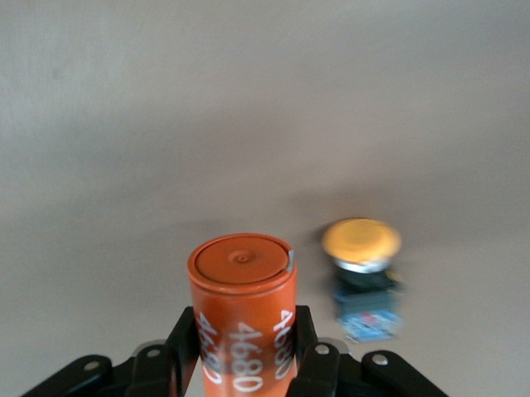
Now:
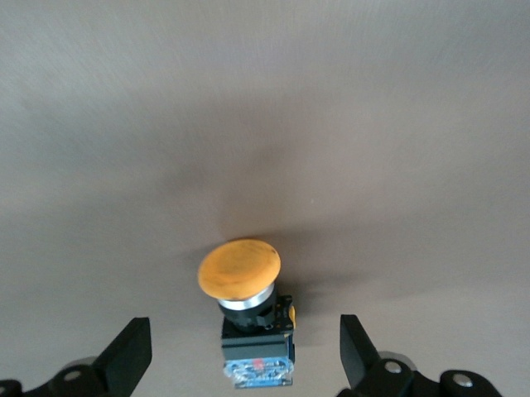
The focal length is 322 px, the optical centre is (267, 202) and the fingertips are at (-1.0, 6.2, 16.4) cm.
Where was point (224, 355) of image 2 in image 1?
[342, 310]
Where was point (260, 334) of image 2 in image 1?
[372, 291]
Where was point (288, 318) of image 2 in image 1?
[388, 278]
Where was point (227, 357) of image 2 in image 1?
[344, 312]
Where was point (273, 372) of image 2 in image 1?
[380, 325]
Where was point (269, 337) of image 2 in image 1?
[378, 294]
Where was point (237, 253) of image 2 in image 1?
[356, 228]
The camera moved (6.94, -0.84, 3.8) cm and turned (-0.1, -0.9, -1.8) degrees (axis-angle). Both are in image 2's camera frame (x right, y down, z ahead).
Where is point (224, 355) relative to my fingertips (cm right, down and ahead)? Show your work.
Match in image 1: (342, 310)
Lens distortion: small
Without the rotation = (342, 310) rotated by (0.1, 0.9, 1.8) degrees = (344, 312)
Shift in x = 344 - 224 = 120 px
Pixels from centre = 344 - 267 = 77 px
Depth = (focal length * move right - pixels from centre * move ahead) / shift = (322 * 6.94 - 77 * 3.8) / 120 = (2234.68 - 292.6) / 120 = 1942.08 / 120 = 16.2 cm
Right of the camera = (x - centre x) * depth / focal length = (224 - 267) * 16.2 / 322 = -2.2 cm
Down from the camera = (y - centre y) * depth / focal length = (355 - 202) * 16.2 / 322 = 7.7 cm
Offset = (right, down, depth) - fingertips = (-2.2, 7.7, 16.2) - (-1.0, 6.2, 16.4) = (-1.2, 1.5, -0.2) cm
Between the fingers? maybe
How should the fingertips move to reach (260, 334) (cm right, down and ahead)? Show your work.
Match in image 1: (372, 291)
Lens distortion: small
Without the rotation = (372, 291) rotated by (0.1, 0.9, 1.8) degrees = (375, 294)
Shift in x = 375 - 260 = 115 px
Pixels from centre = 375 - 267 = 108 px
Depth = (focal length * move right - pixels from centre * move ahead) / shift = (322 * 6.94 - 108 * 3.8) / 115 = (2234.68 - 410.4) / 115 = 1824.28 / 115 = 15.9 cm
Right of the camera = (x - centre x) * depth / focal length = (260 - 267) * 15.9 / 322 = -0.3 cm
Down from the camera = (y - centre y) * depth / focal length = (334 - 202) * 15.9 / 322 = 6.5 cm
Offset = (right, down, depth) - fingertips = (-0.3, 6.5, 15.9) - (-1.0, 6.2, 16.4) = (0.7, 0.3, -0.5) cm
Between the fingers? yes
